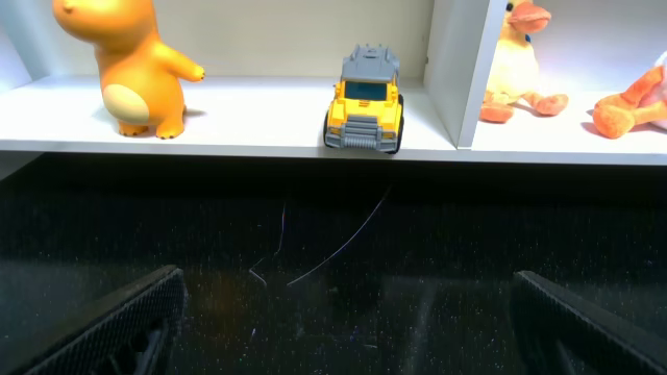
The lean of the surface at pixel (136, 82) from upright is 19°.
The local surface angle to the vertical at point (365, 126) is 20°.
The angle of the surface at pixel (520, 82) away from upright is 21°.
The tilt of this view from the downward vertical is 54°.
